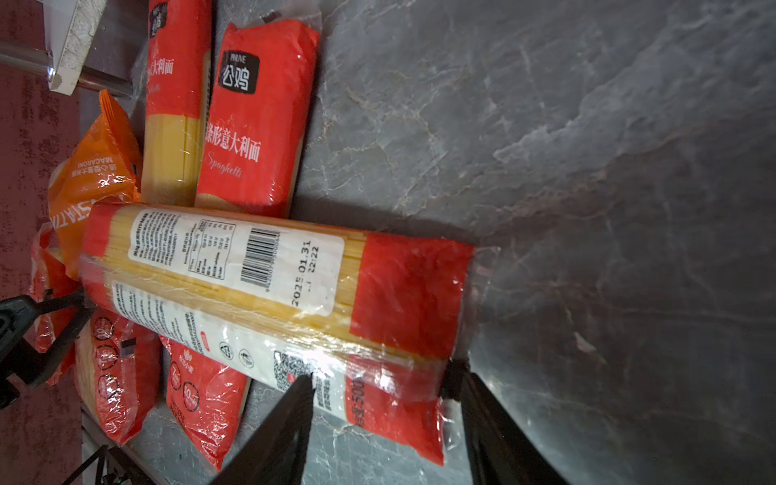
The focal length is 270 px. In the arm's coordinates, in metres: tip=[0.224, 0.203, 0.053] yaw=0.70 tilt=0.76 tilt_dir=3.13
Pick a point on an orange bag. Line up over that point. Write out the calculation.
Orange bag: pixel (98, 172)
Spot straight below the gripper: (410, 367)
Offset right in the image ≈ -0.362 m
Offset up in the image ≈ 0.112 m
Image right, in the arm's axes = (cos(yaw), sin(yaw)) = (cos(0.70), sin(0.70)) = (0.765, 0.644)
Image up, in the arm's axes = (-sin(yaw), cos(yaw)) = (-0.644, 0.765)
Move = offset right × image right + offset up × image up = -0.362 × (0.765, 0.644) + 0.112 × (-0.644, 0.765) = (-0.349, -0.147) m
New position = tip + move = (0.224, 0.203) + (-0.349, -0.147) = (-0.125, 0.056) m
Length of the move = √((-0.349)² + (-0.147)²) = 0.379 m
Lined up before moving (within 0.02 m)? 0.379 ≥ 0.02, so no
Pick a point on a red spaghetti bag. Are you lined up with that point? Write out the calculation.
Red spaghetti bag: pixel (260, 102)
Spot straight below the gripper: (410, 367)
Offset right in the image ≈ -0.096 m
Offset up in the image ≈ 0.122 m
Image right, in the arm's axes = (cos(yaw), sin(yaw)) = (cos(0.70), sin(0.70)) = (0.765, 0.644)
Image up, in the arm's axes = (-sin(yaw), cos(yaw)) = (-0.644, 0.765)
Move = offset right × image right + offset up × image up = -0.096 × (0.765, 0.644) + 0.122 × (-0.644, 0.765) = (-0.152, 0.032) m
New position = tip + move = (0.224, 0.203) + (-0.152, 0.032) = (0.072, 0.235) m
Length of the move = √((-0.152)² + 0.032²) = 0.155 m
Lined up (within 0.02 m)? 0.155 ≥ 0.02, so no
